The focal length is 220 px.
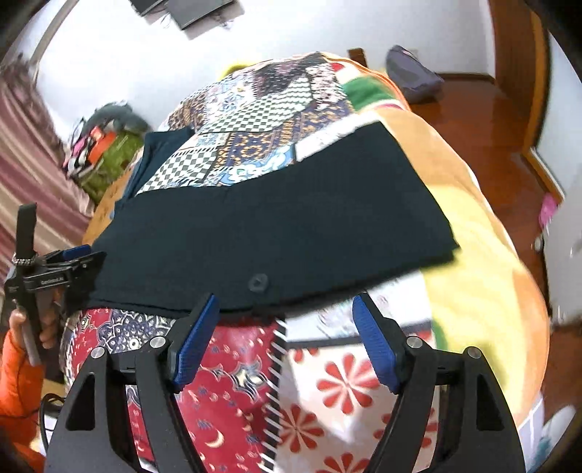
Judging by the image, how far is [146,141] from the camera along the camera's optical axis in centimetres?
58.5

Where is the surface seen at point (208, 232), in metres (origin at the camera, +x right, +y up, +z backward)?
(-0.076, 0.009, -0.220)

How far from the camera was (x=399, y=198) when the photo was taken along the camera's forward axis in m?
0.155

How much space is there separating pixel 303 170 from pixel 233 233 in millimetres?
102

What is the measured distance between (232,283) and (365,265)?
100mm

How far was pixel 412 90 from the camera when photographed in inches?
37.53

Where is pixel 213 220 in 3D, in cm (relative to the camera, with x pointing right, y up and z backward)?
(-7.6, 2.2, -23.3)

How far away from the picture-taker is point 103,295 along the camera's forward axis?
185mm

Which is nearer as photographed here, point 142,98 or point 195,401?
point 195,401

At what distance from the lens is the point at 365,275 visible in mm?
132

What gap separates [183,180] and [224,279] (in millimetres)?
272

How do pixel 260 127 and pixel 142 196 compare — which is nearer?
pixel 142 196

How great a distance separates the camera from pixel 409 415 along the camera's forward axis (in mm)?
39

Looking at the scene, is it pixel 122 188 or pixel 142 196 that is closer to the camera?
pixel 142 196

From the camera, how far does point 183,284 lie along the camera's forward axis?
0.600 ft

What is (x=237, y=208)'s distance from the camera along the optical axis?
9.26 inches

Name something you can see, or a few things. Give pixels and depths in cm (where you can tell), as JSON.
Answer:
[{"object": "wooden floor", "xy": [509, 127]}, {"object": "pants", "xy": [262, 222], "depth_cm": 20.4}]

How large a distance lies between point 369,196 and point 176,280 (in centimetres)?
18.3
